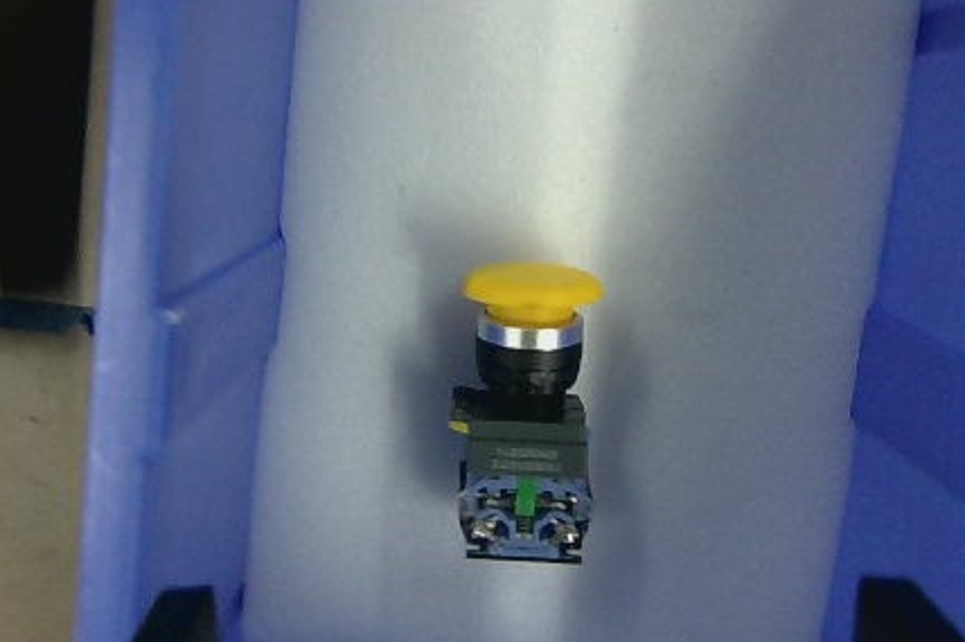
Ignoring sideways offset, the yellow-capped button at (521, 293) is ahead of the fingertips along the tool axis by 0.112 metres.
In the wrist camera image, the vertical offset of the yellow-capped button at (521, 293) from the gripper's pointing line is 0.030 metres up.
